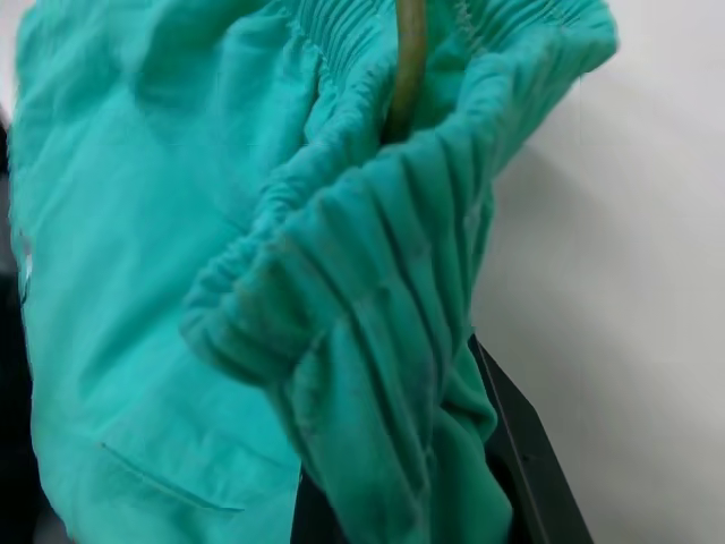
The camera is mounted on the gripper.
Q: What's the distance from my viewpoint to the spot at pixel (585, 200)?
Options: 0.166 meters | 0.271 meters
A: 0.166 meters
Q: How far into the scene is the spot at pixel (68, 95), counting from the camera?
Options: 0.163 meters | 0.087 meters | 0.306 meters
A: 0.163 meters
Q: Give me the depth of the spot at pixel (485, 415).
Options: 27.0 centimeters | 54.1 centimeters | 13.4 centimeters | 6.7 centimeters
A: 6.7 centimeters
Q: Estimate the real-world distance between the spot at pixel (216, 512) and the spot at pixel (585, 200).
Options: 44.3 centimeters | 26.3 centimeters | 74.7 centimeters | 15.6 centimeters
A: 15.6 centimeters
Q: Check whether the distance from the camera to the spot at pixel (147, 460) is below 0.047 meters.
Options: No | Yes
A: No
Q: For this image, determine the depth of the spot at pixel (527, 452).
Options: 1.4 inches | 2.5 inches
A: 2.5 inches
